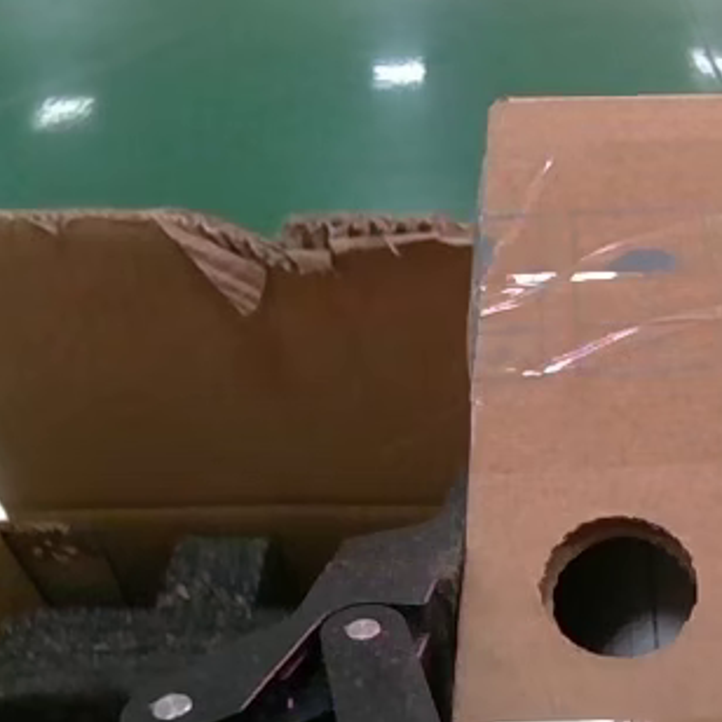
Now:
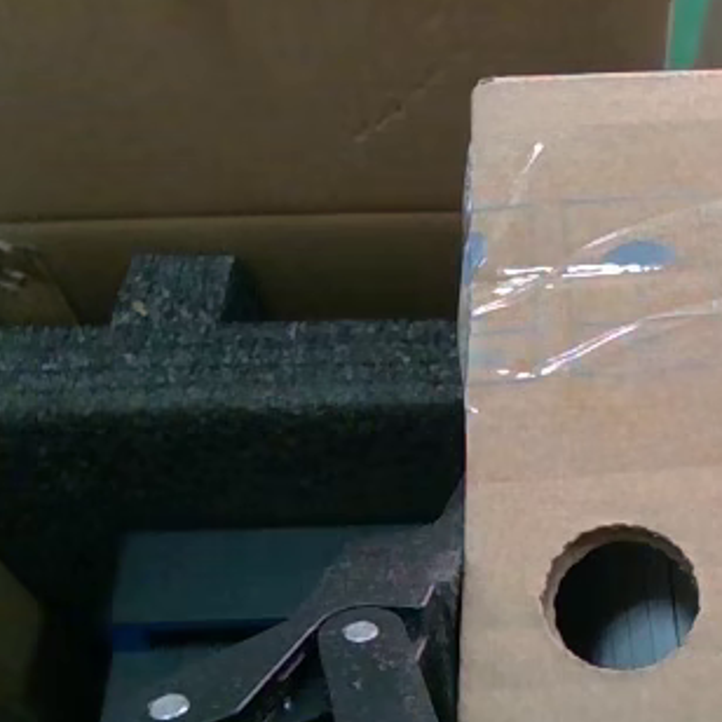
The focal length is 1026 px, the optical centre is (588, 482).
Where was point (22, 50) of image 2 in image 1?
[104, 384]
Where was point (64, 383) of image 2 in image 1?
[114, 665]
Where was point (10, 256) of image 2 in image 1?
[67, 536]
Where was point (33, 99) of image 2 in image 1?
[108, 419]
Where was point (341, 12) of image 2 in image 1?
[379, 358]
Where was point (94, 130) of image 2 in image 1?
[157, 441]
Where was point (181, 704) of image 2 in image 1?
on the gripper
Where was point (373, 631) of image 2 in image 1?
on the gripper
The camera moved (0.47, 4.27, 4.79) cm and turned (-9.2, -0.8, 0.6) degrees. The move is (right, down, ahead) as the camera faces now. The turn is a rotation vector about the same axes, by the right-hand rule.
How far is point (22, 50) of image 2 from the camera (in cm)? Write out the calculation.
Match in image 1: (104, 384)
Lens distortion: small
Corrected for the turn = (104, 384) rotated by (9.2, 0.8, -0.6) degrees = (106, 220)
Disparity in y = 220 - 50 = 170 px
Pixels from centre = 220 - 482 = -262 px
Depth = (focal length × move down - pixels from centre × move ahead) / disparity = (1026 × 4.27 - (-262) × 4.79) / 170 = (4381.02 - (-1254.98)) / 170 = 5636 / 170 = 33.2 cm
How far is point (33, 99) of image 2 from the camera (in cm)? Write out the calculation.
Match in image 1: (108, 419)
Lens distortion: small
Corrected for the turn = (108, 419) rotated by (9.2, 0.8, -0.6) degrees = (113, 257)
Disparity in y = 257 - 99 = 158 px
Pixels from centre = 257 - 482 = -225 px
Depth = (focal length × move down - pixels from centre × move ahead) / disparity = (1026 × 4.27 - (-225) × 4.79) / 158 = (4381.02 - (-1077.75)) / 158 = 5458.77 / 158 = 34.5 cm
